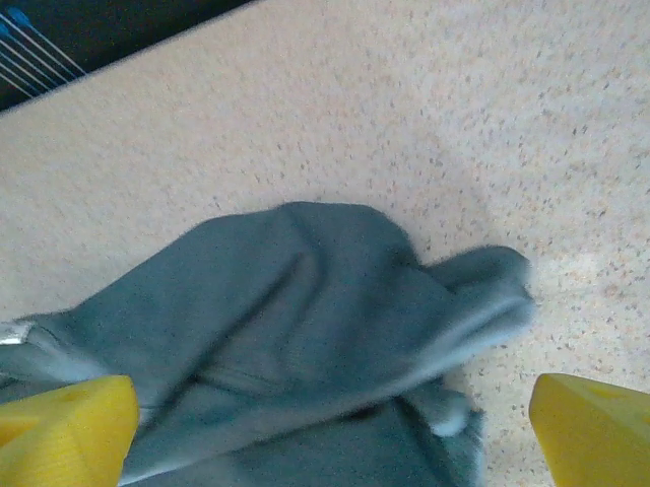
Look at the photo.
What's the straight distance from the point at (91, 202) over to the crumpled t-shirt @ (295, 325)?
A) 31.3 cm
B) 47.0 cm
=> A
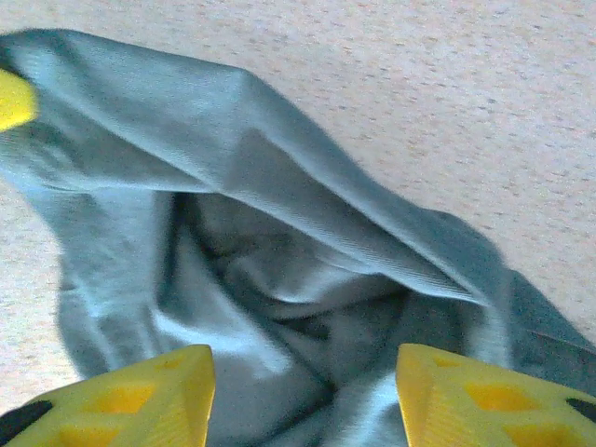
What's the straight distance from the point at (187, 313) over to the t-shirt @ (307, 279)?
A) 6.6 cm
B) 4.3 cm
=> A
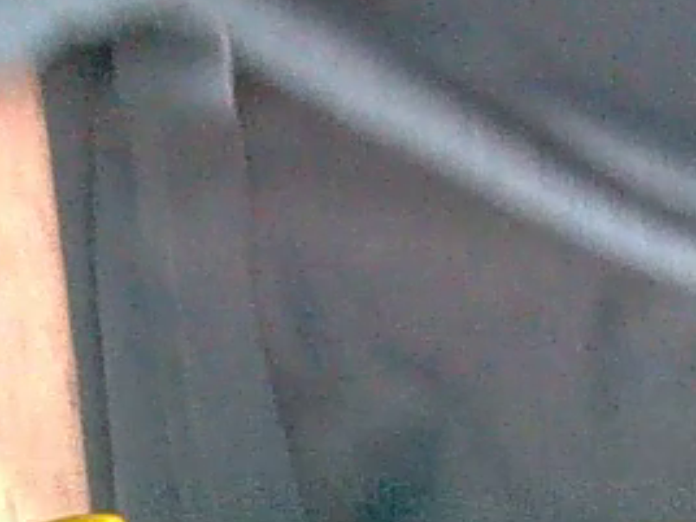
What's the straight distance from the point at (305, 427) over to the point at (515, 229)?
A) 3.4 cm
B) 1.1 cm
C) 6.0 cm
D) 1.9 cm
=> C
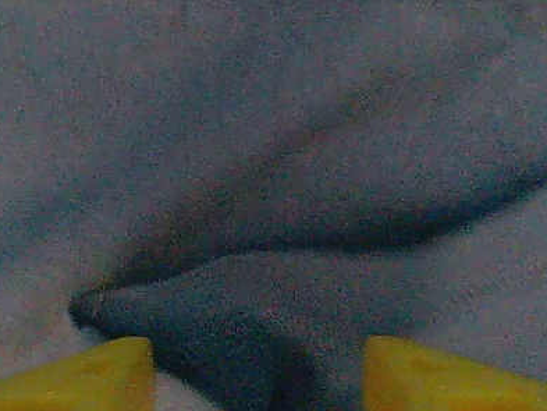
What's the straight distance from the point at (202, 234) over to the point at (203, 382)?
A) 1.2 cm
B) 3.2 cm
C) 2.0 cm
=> B
